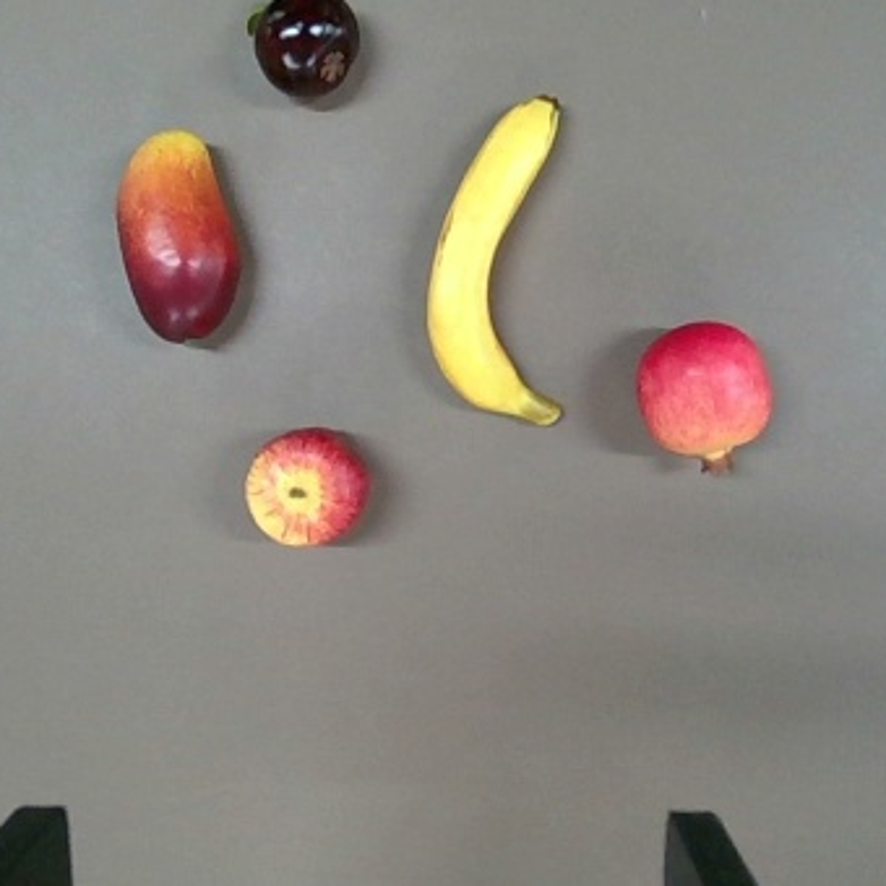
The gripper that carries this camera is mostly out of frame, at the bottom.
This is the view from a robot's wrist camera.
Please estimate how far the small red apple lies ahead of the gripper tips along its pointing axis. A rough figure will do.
419 mm
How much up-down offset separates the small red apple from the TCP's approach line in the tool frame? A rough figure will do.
up: 22 mm
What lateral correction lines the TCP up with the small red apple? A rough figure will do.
left: 62 mm
